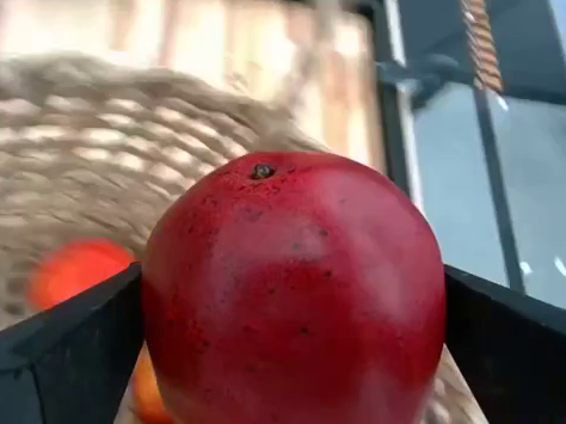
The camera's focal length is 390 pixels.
Q: what's the side-to-side gap from the fingers to the red apple near x=290, y=281
A: Probably 0.4 cm to the left.
